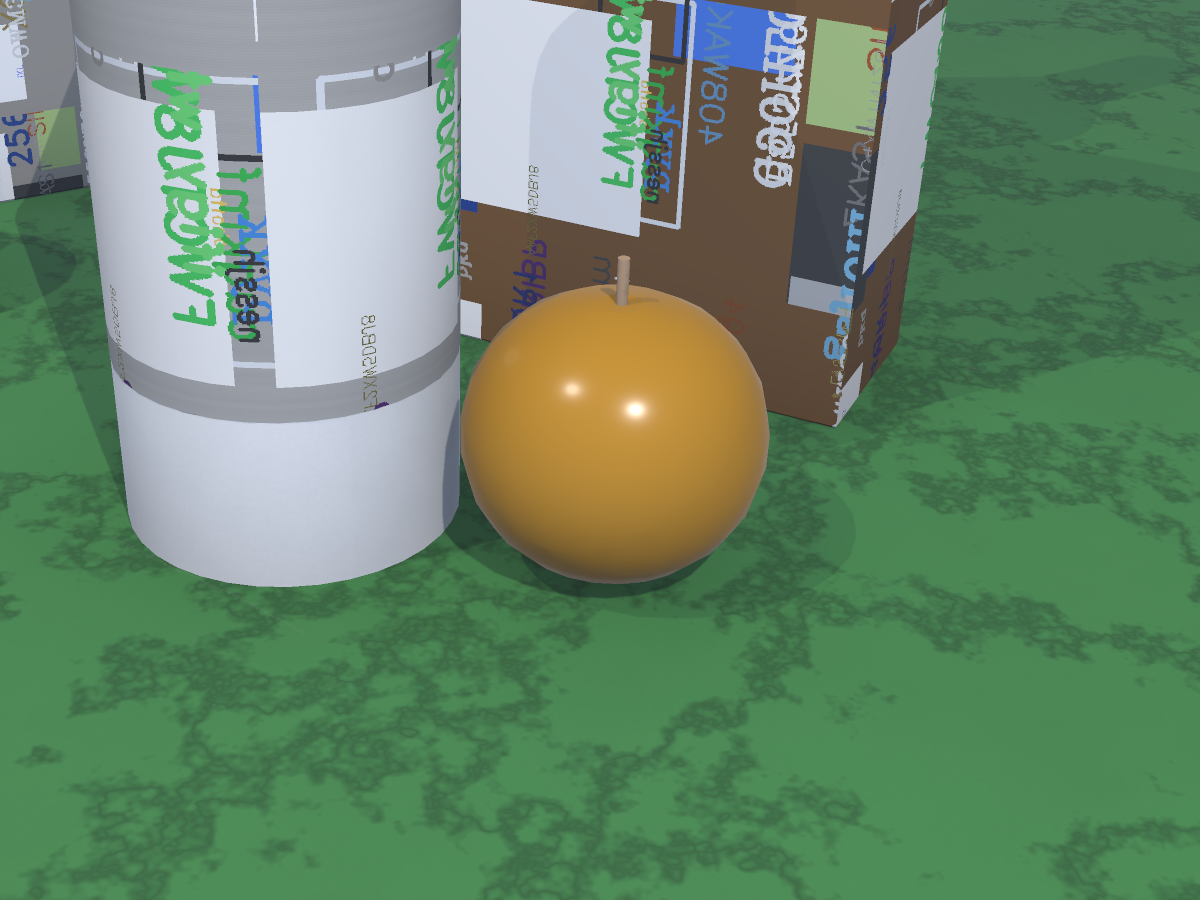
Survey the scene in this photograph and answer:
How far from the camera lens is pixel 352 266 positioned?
322 mm

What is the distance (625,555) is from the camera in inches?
13.14

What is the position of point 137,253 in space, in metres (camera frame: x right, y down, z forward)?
(-0.090, -0.038, 0.323)

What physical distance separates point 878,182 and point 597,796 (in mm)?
177

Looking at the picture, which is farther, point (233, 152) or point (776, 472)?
point (776, 472)

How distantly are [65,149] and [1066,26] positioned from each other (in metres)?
0.476

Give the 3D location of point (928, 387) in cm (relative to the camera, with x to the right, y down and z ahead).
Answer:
(8.9, -1.7, 44.8)

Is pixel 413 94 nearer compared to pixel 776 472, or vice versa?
pixel 413 94

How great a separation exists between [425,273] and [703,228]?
10.2 centimetres

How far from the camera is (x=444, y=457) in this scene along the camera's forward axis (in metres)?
0.366

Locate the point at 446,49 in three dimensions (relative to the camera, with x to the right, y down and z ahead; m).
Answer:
(-0.030, -0.078, 0.322)

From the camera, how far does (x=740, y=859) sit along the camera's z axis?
0.287 metres

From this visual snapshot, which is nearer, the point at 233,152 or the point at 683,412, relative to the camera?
the point at 233,152

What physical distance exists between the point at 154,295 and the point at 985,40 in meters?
0.529

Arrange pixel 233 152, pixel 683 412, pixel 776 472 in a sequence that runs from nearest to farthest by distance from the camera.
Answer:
1. pixel 233 152
2. pixel 683 412
3. pixel 776 472

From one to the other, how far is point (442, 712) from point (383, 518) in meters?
0.053

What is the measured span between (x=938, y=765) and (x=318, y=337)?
0.145 metres

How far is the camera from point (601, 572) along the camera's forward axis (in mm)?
340

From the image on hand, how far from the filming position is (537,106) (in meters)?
0.421

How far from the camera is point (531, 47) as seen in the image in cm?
41.4

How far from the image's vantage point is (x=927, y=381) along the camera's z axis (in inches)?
17.77

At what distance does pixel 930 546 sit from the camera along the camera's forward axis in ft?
1.241

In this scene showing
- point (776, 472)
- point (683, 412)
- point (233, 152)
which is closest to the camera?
point (233, 152)
